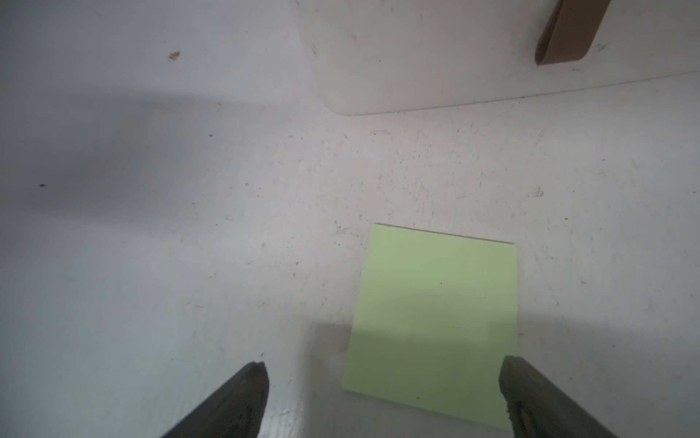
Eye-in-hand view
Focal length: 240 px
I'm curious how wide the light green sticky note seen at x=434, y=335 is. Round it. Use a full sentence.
From the image, the width of the light green sticky note seen at x=434, y=335 is estimated at 8 centimeters.

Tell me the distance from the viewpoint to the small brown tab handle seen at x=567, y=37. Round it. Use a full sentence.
The distance from the camera to the small brown tab handle seen at x=567, y=37 is 11 centimeters.

